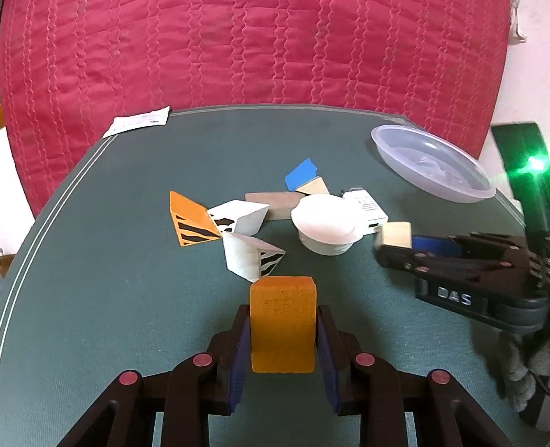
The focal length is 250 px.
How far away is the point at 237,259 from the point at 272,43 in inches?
21.58

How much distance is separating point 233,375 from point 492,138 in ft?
3.821

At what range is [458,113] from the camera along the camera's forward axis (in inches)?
25.55

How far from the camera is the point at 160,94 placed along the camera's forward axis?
503 millimetres

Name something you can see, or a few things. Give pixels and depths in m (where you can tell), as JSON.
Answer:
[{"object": "blue wedge", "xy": [300, 172], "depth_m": 0.278}, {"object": "orange striped wedge", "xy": [190, 220], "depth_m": 0.191}, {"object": "brown block", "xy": [270, 203]}, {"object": "paper slip", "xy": [137, 125], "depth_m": 0.447}, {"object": "orange block", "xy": [283, 323], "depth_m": 0.102}]

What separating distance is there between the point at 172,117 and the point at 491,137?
1.119m

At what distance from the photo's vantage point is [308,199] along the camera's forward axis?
0.223 metres

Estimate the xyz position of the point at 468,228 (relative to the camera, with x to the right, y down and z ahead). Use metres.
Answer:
(0.238, 0.001, 0.246)

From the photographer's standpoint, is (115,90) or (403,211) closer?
(403,211)

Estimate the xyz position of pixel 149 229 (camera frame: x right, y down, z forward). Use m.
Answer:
(-0.118, 0.004, 0.219)

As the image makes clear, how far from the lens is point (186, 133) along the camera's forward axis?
40.7cm

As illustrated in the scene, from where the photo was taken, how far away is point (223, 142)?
1.230 feet

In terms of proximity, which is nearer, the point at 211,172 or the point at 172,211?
the point at 172,211

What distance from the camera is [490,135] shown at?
2.315 ft

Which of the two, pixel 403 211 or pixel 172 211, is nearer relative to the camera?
pixel 172 211

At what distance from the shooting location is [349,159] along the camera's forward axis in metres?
0.352

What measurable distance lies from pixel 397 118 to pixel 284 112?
32.8cm

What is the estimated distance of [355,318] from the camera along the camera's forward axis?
0.159 m
